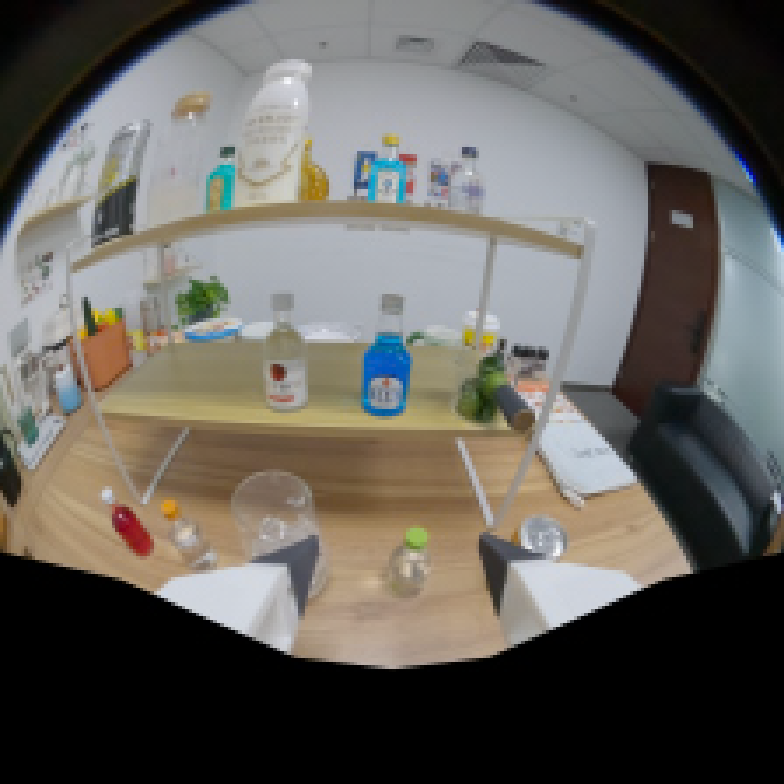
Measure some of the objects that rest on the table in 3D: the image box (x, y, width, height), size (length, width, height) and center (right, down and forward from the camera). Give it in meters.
- bottle with orange cap: [161, 500, 56, 70], [0.039, 0.026, 0.098], [-0.202, 0.150, 0.227] m
- small jar with green lid: [388, 528, 42, 67], [0.035, 0.021, 0.102], [0.015, 0.161, 0.240] m

